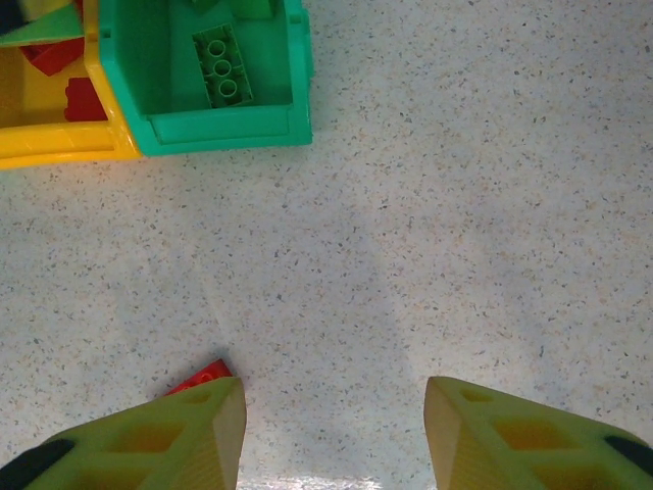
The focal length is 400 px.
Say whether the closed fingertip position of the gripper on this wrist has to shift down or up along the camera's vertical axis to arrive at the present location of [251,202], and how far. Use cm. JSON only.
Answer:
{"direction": "up", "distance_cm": 7.0}

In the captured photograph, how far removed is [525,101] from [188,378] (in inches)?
12.86

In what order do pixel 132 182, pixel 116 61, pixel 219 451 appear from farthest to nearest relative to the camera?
pixel 132 182
pixel 116 61
pixel 219 451

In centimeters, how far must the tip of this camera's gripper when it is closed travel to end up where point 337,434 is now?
21.4

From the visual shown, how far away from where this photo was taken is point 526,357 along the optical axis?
0.282m

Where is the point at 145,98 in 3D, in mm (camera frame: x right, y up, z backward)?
(-122, 101, -265)

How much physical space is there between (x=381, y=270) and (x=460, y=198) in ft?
0.261

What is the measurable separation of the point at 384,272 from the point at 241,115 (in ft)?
0.481

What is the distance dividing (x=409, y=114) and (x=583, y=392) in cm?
23.6

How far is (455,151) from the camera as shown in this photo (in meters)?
0.299

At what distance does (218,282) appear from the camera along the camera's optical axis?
29.9 cm

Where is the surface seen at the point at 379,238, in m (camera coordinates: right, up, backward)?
(0.038, 0.008, -0.296)

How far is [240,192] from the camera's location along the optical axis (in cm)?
30.4

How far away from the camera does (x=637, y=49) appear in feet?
0.983

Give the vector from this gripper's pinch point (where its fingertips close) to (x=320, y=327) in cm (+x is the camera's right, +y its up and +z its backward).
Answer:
(-0.7, -2.2, -19.9)

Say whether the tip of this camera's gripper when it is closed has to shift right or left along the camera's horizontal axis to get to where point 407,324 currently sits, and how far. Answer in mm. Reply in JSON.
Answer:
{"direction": "right", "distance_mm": 56}

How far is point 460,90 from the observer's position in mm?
303

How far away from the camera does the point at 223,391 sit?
0.265ft

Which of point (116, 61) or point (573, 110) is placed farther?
point (573, 110)

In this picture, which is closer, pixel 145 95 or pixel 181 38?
pixel 145 95

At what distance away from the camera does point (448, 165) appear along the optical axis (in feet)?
0.979

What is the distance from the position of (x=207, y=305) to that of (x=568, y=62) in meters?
0.330

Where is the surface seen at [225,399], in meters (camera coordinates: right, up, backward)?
(-0.020, -0.030, -0.078)

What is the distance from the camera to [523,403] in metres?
0.074

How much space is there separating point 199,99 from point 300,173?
3.85 inches

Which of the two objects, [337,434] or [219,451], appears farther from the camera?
[337,434]

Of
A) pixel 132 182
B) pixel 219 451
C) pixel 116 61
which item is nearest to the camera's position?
pixel 219 451
